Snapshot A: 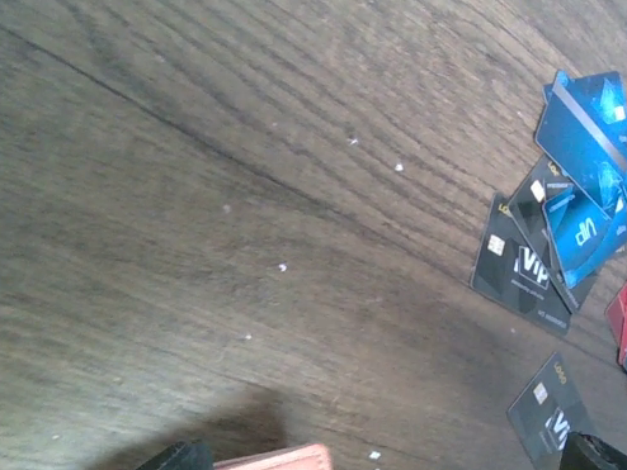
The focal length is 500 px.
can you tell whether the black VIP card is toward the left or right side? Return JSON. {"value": "right"}
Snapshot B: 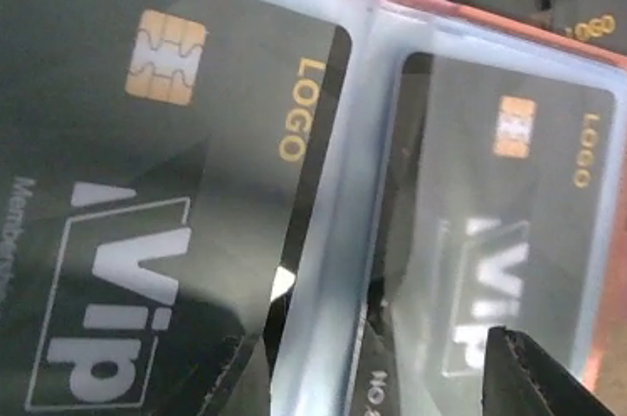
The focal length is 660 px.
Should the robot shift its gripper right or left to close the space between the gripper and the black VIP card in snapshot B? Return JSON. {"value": "left"}
